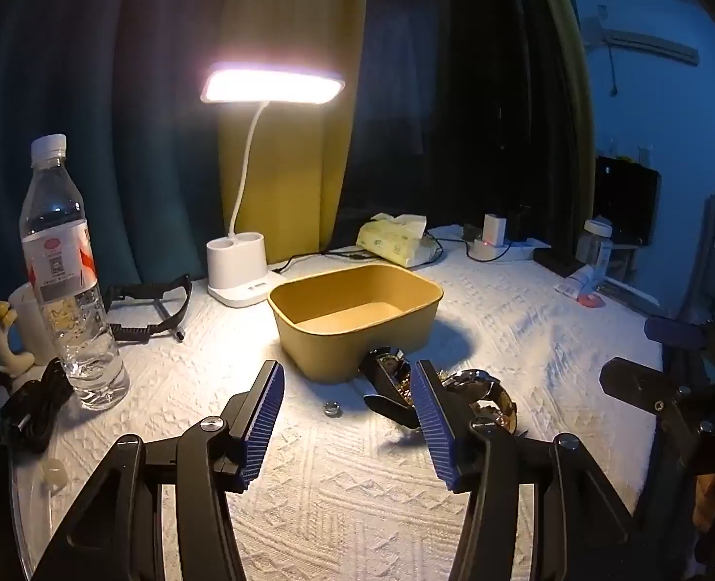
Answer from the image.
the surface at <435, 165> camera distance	0.793 m
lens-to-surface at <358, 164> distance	0.623 m
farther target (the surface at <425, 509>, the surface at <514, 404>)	the surface at <514, 404>
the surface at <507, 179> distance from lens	0.985 m
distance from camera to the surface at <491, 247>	0.548 m
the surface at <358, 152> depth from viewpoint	0.627 m
